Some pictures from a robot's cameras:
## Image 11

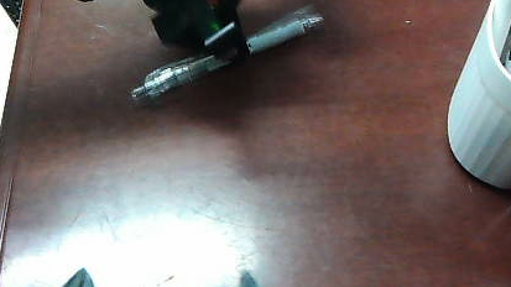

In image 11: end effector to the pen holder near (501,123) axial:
0.165 m
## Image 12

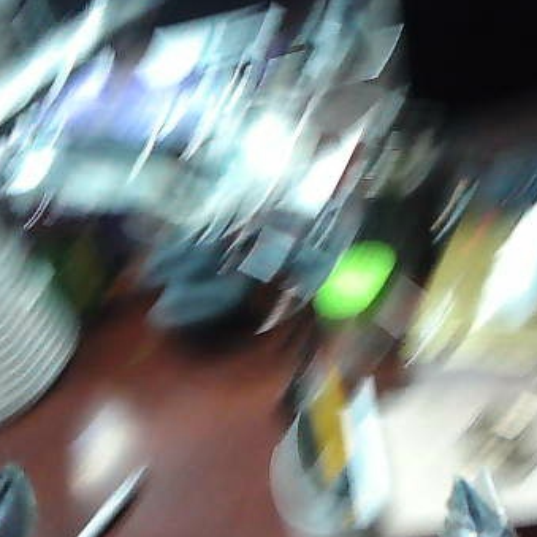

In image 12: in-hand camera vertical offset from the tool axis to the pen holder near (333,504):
down: 0.261 m
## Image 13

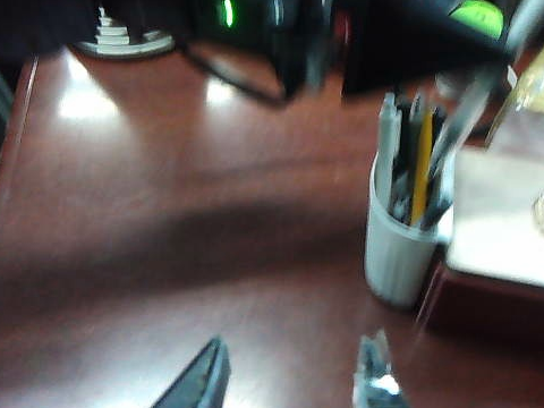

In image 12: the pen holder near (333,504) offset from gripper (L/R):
right: 0.023 m
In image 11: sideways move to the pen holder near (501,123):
right: 0.149 m
